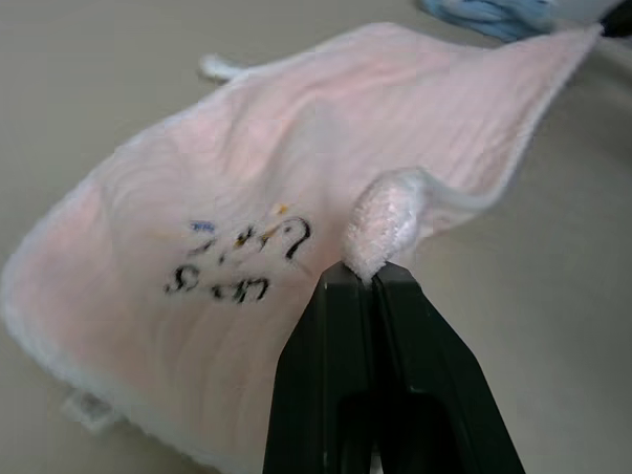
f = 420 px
<question>How far does the camera sit from point (x=383, y=286) (centimetres)? Just the number.</question>
<answer>7.6</answer>
<question>How far is point (x=357, y=314) from me, looking through this camera (centimetres)? Just the number.</question>
<answer>7.0</answer>
<question>Point (x=457, y=339) is how far from the camera (centimetres)? Just the number.</question>
<answer>6.7</answer>
<question>Between point (x=236, y=137) and point (x=92, y=423), how far is it (centimetres)? Just the number.</question>
<answer>14.4</answer>
<question>Depth reading at point (x=236, y=137) (centimetres)? Just the number.</question>
<answer>21.2</answer>
<question>Using depth, how far is point (x=383, y=286) from point (x=447, y=367) (centimetres)? Just the number.</question>
<answer>1.9</answer>
<question>Now find how far point (x=457, y=339) is from point (x=409, y=227). Give it in centimetres. Just the number.</question>
<answer>3.2</answer>
<question>does the camera sit more than 4 centimetres from point (x=409, y=227)</question>
<answer>Yes</answer>
